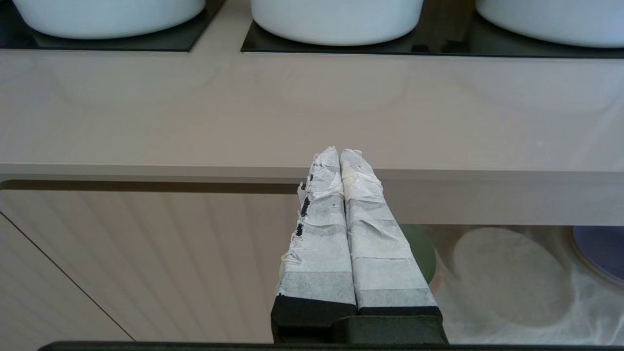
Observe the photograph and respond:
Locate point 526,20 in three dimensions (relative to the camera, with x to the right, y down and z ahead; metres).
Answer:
(0.362, -0.266, 0.531)

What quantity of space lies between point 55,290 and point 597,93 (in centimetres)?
76.2

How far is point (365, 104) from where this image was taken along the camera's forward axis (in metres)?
0.378

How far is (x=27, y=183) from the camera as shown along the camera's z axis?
30.9 centimetres

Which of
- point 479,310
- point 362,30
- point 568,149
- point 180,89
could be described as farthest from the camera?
point 479,310

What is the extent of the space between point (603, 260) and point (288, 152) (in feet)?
2.544

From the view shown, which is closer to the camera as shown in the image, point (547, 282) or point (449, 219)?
point (449, 219)

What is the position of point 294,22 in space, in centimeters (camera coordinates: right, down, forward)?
(-2.5, -23.8, 48.3)

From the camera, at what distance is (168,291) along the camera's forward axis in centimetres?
43.3

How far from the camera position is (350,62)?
0.461 m

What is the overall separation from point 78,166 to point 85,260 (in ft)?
0.476

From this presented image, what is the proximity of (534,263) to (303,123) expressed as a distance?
65.1cm

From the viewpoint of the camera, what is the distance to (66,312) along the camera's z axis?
0.462 meters

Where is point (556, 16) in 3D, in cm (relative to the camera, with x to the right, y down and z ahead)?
(38.9, -25.8, 50.2)

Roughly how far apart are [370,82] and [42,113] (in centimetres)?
38.5

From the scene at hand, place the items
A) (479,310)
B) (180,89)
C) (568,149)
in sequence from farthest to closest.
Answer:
(479,310) → (180,89) → (568,149)

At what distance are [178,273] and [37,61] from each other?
0.357m

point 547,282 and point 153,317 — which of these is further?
point 547,282

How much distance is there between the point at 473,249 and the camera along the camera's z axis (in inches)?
28.35

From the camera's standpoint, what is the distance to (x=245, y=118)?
352mm

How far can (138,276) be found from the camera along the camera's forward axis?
40.6cm

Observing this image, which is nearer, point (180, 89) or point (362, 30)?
point (180, 89)

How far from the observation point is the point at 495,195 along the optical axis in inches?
12.66
